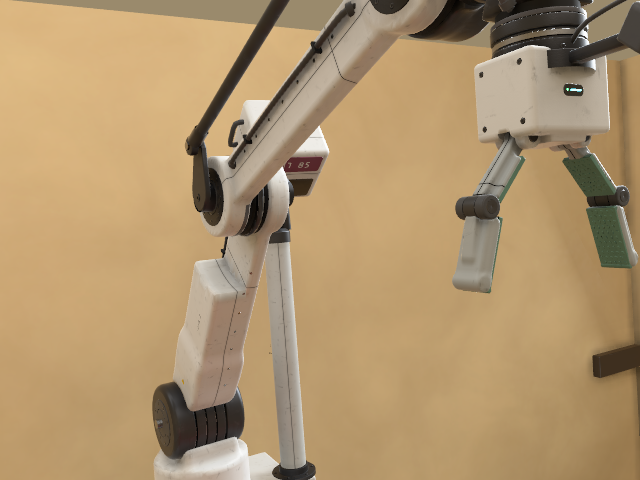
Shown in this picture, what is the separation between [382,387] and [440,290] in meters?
0.349

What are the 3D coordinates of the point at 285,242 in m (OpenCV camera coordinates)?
(-0.068, 0.005, 1.133)

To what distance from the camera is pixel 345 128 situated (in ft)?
5.276

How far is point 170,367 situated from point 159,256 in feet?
0.885

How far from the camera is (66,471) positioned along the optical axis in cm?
127.1

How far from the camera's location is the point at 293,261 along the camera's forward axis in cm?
153.2

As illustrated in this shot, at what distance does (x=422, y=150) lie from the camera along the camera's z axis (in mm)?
1735

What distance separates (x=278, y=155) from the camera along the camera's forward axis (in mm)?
645

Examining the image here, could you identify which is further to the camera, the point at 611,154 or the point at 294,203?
the point at 611,154

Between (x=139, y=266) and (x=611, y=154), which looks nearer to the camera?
(x=139, y=266)

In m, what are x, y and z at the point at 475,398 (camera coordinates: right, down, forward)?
(0.500, 0.509, 1.834)

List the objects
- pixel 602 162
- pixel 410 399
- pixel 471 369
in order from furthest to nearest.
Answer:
1. pixel 602 162
2. pixel 471 369
3. pixel 410 399

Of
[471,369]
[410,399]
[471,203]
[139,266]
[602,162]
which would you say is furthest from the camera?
[602,162]

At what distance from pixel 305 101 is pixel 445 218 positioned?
1264 millimetres

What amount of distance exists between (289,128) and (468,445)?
152.2 cm

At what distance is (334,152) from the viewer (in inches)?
62.66

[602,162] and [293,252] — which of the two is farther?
[602,162]

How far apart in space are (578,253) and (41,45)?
5.936 feet

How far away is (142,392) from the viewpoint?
4.424ft

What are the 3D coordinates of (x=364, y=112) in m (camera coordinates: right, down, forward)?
(0.128, -0.366, 1.638)

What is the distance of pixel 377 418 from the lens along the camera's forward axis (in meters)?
1.658

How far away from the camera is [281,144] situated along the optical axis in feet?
2.065

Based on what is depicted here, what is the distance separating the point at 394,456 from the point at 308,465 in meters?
0.585
